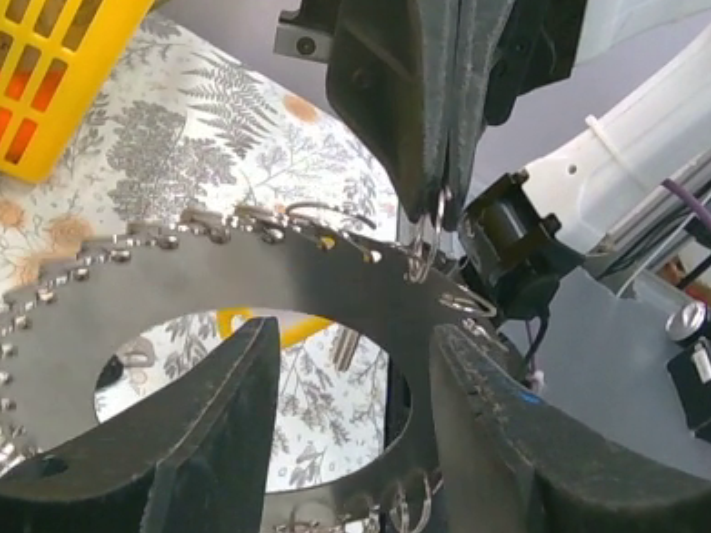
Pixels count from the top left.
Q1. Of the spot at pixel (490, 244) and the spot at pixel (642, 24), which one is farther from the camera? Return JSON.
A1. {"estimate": "spot at pixel (490, 244)"}

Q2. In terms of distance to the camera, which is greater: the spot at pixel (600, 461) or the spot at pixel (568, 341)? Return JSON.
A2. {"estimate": "spot at pixel (568, 341)"}

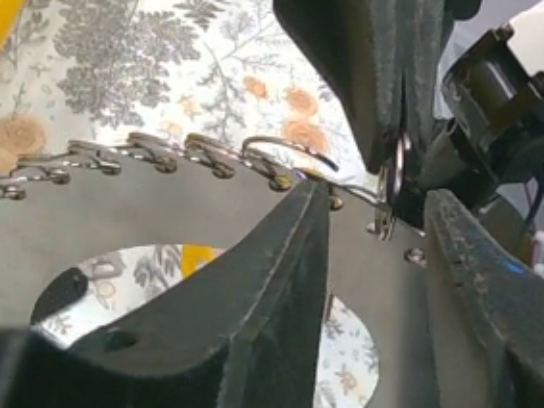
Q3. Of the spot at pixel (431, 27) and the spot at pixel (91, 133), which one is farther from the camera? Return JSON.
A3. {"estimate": "spot at pixel (91, 133)"}

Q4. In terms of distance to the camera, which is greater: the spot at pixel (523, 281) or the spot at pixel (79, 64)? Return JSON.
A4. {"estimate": "spot at pixel (79, 64)"}

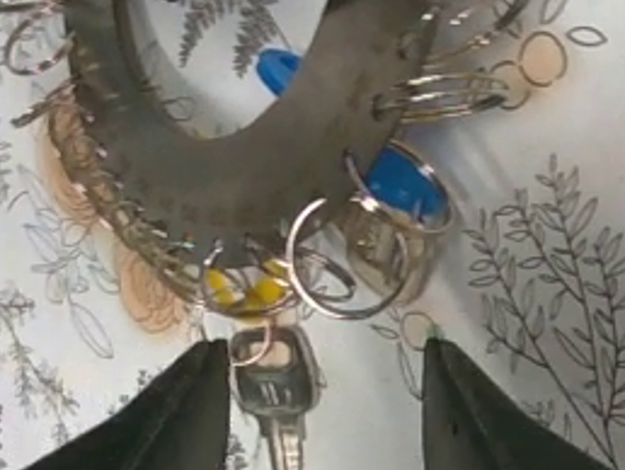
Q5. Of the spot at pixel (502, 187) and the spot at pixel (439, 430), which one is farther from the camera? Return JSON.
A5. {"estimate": "spot at pixel (502, 187)"}

